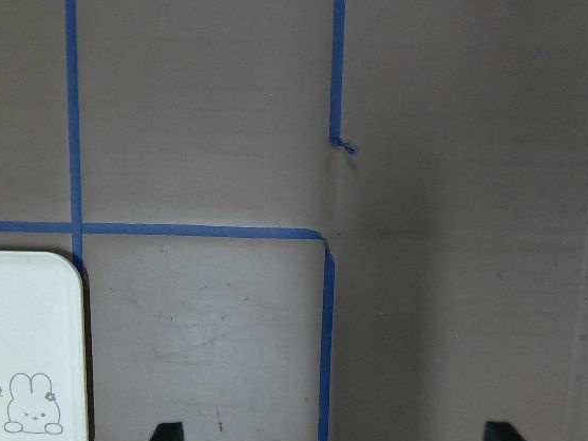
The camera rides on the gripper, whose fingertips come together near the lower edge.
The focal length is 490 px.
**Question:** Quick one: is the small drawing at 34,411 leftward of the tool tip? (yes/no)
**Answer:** yes

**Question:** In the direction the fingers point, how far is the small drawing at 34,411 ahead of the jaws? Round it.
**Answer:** Approximately 31 cm.

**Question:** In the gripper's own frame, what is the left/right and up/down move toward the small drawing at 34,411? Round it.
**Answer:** Left: 28 cm, then down: 13 cm.

